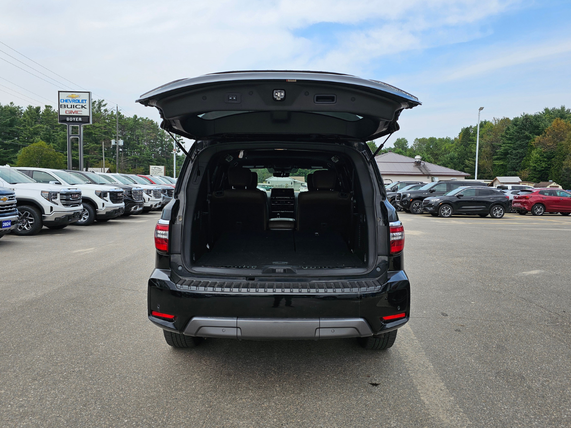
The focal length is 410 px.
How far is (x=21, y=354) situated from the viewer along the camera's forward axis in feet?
11.0

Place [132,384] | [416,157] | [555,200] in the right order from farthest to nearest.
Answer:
[416,157] > [555,200] > [132,384]

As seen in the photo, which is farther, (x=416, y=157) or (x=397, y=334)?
(x=416, y=157)

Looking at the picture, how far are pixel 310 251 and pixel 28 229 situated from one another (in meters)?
9.43

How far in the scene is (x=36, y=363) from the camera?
3199 millimetres

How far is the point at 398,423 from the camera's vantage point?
245cm

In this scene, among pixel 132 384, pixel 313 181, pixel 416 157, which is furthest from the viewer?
pixel 416 157

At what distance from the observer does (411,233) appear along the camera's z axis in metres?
12.4

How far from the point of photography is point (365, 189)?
3.34m

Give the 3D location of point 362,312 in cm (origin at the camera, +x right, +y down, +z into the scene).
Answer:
(53, 68, 284)

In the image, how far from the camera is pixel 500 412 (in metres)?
2.58

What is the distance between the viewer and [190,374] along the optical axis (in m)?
3.05

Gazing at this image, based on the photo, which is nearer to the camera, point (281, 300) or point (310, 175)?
point (281, 300)

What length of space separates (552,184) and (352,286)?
2702 inches

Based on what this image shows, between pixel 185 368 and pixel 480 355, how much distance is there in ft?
7.94

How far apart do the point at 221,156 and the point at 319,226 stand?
5.18ft

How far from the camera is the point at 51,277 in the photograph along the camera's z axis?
6.05 meters

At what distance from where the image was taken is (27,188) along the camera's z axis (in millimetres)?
10594

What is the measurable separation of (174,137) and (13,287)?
3741mm

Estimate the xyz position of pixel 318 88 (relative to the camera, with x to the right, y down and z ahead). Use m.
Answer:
(0.21, -0.82, 2.70)

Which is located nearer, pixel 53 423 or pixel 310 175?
pixel 53 423

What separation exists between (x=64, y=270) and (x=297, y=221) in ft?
13.4

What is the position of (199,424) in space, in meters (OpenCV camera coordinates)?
(-0.50, 1.23, 2.41)
